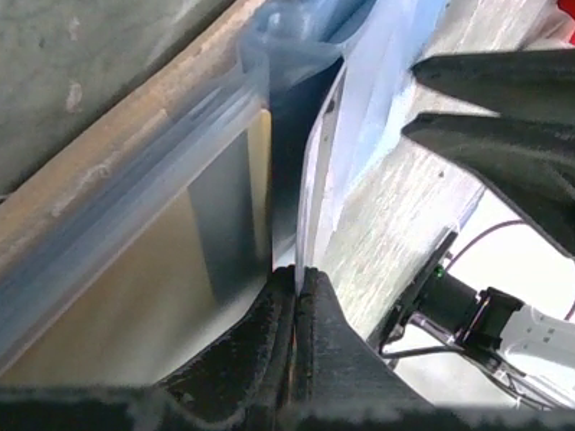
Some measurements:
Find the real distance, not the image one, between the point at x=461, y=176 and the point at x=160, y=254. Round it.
Straight line: 19 in.

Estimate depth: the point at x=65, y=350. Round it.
About 4 in from the camera.

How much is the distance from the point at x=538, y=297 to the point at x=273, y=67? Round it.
It's about 39 in.

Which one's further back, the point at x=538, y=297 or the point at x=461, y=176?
That's the point at x=538, y=297.

